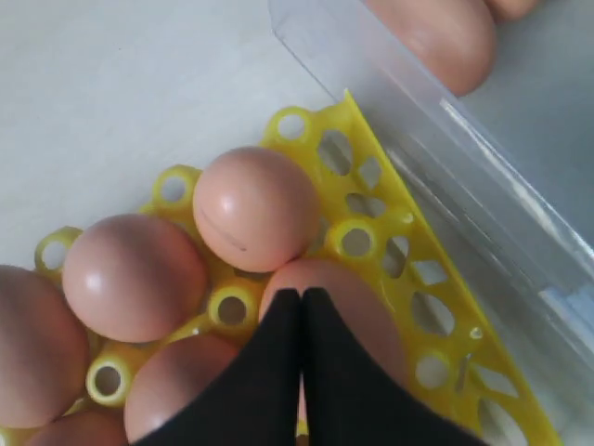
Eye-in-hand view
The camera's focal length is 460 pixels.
Of the spot at (364, 111) and the spot at (104, 383), which sits deeper in the scene? Answer in JSON.
Answer: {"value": "spot at (364, 111)"}
Depth of the spot at (136, 200) from the viewer (inches)? Answer in JSON.
Answer: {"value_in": 8.4}
Please compute the straight-line distance between the spot at (192, 161) and the spot at (122, 405). In inches, please. Answer in JSON.
Answer: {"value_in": 4.2}
For this image, determine the depth of the spot at (122, 405). In inches, please. Answer in JSON.
Answer: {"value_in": 6.1}
Of the spot at (410, 66) and the spot at (192, 161), which lies nearer to the camera? Answer in JSON.
Answer: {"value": "spot at (410, 66)"}
How far is the spot at (201, 49) from me, looking through this camera (inches)? Answer in JSON.
Answer: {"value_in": 8.7}
